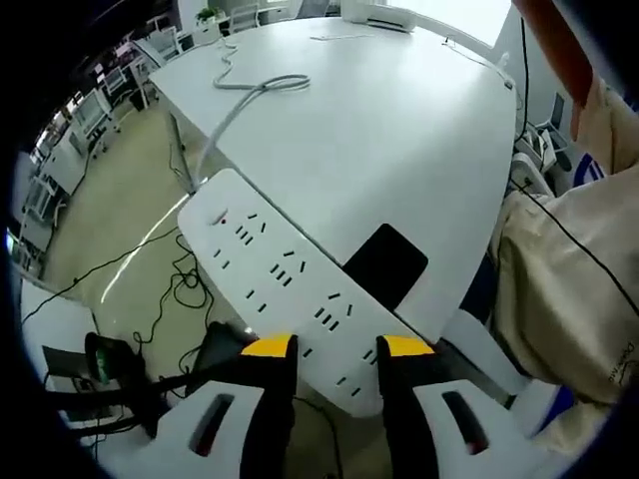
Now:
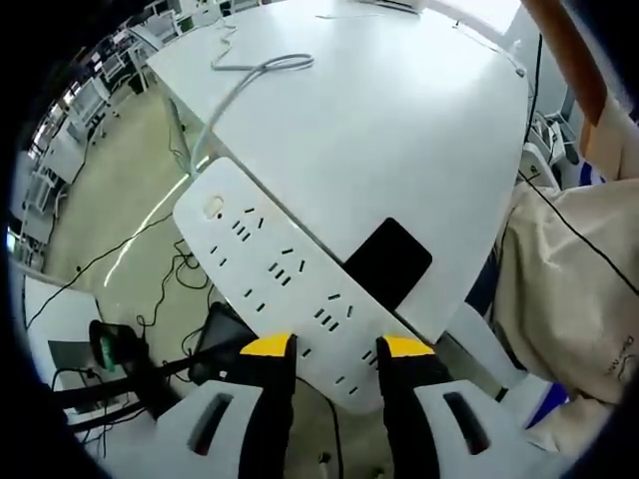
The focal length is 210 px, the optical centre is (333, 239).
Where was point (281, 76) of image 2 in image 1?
[279, 95]
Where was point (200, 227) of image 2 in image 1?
[204, 231]
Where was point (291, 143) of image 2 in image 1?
[290, 156]
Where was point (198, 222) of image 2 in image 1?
[202, 227]
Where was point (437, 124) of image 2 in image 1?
[428, 136]
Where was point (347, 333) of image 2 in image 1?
[348, 332]
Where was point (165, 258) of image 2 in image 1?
[163, 277]
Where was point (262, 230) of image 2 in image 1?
[264, 234]
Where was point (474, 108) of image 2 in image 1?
[464, 120]
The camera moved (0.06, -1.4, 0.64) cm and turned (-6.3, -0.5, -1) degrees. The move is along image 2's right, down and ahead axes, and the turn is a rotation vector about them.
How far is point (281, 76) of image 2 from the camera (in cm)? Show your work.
Same point in image 1: (279, 95)
Lens distortion: too large to triangulate
Depth ≈ 21.0 cm
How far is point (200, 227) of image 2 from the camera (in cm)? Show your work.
Same point in image 1: (204, 231)
Lens distortion: too large to triangulate
Depth ≈ 13.7 cm
